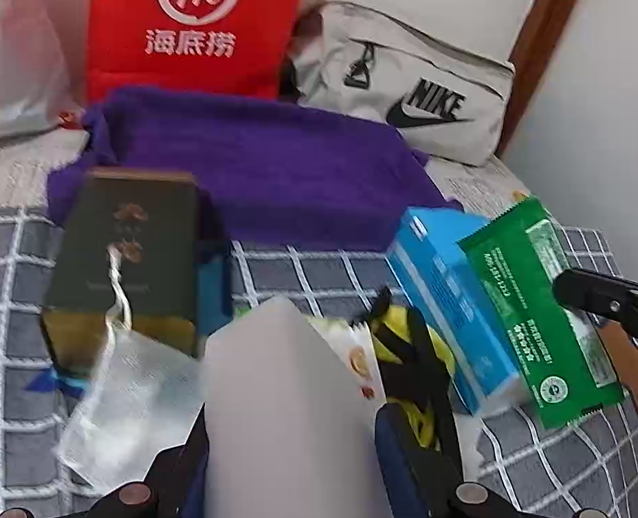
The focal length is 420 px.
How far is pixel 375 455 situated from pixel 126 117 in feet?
1.384

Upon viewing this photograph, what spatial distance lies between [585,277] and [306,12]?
0.482m

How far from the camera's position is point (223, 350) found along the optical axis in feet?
0.377

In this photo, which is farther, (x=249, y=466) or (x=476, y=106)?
(x=476, y=106)

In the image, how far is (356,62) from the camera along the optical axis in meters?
0.487

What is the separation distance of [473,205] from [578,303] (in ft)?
1.100

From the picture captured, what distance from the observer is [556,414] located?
20.6 centimetres

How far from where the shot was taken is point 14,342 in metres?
0.199

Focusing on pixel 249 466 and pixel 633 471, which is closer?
pixel 249 466

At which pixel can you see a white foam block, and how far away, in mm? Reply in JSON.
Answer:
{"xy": [292, 448], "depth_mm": 83}

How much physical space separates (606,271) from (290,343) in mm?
569

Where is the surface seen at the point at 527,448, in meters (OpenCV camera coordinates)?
(0.150, 0.130, 0.252)

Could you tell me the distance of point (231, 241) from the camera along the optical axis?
317mm

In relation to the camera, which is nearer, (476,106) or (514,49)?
(476,106)

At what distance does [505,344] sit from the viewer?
0.792 ft

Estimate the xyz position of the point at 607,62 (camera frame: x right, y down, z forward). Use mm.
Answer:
(515, -368, 569)

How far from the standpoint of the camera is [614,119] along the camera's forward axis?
1.915 ft

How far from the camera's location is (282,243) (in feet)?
1.087
